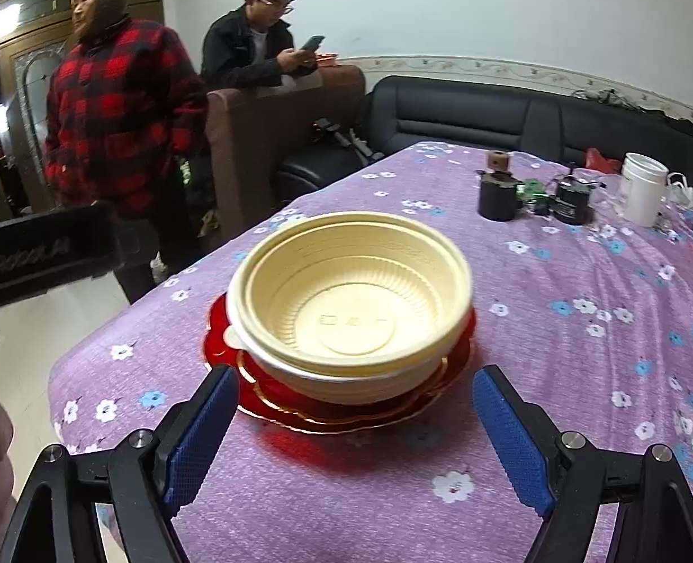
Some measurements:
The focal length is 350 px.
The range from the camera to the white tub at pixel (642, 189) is 380 mm.
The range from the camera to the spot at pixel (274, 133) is 1379 mm.
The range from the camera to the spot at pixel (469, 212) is 475 mm.
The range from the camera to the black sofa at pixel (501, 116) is 1286 mm.
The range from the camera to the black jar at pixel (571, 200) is 417 mm.
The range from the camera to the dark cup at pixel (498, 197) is 432 mm.
